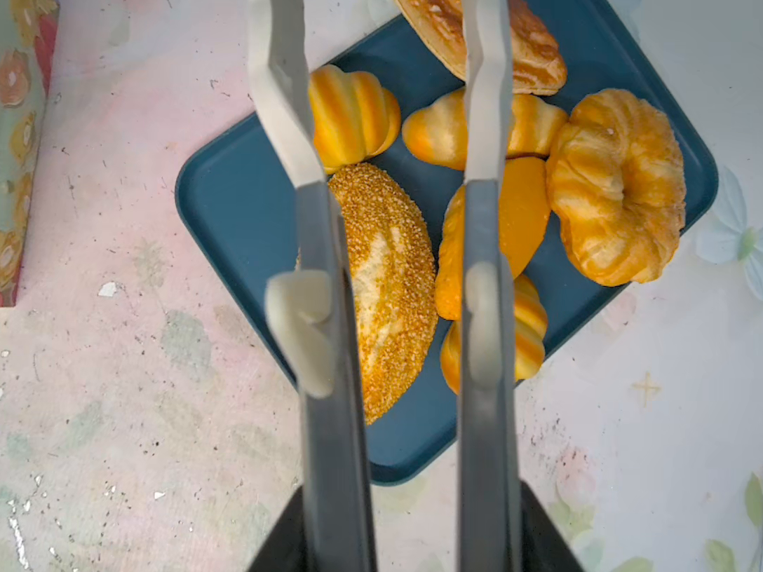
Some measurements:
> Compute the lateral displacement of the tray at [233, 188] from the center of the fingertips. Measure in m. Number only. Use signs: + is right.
-0.125
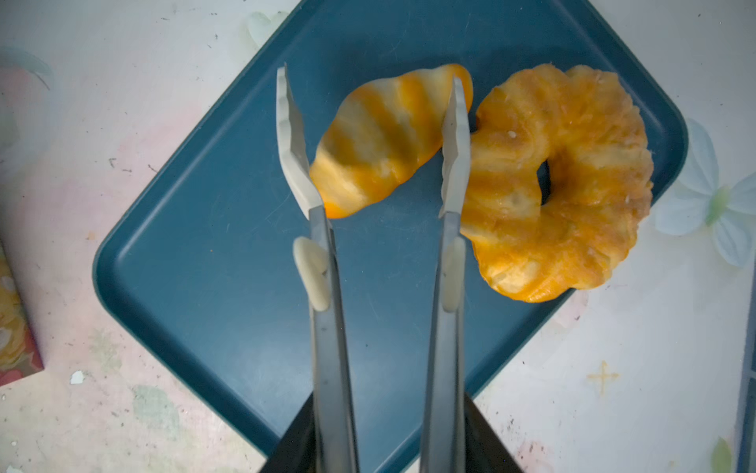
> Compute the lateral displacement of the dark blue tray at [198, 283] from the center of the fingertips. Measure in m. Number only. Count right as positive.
-0.139
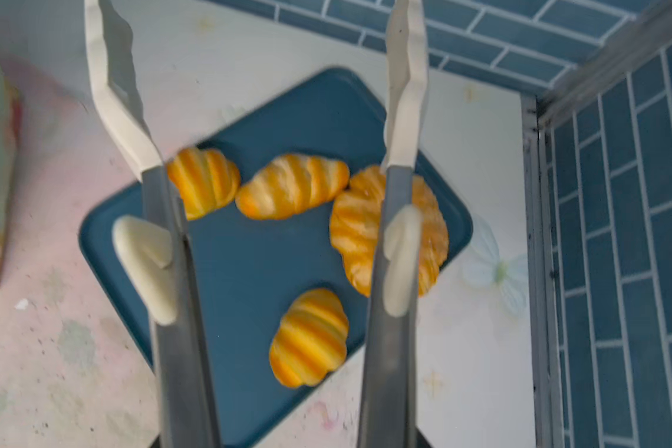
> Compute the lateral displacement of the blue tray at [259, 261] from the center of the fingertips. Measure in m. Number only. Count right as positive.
-0.021
